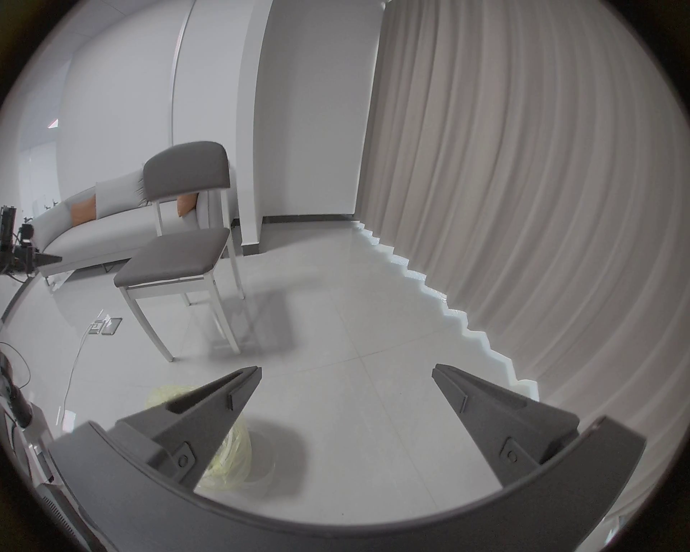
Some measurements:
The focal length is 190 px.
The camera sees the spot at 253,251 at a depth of 1.37 m.
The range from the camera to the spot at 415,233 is 1.37 m.
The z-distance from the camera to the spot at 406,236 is 1.44 m.
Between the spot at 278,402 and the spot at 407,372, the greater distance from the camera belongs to the spot at 407,372.
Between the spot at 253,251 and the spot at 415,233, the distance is 1.27 m.
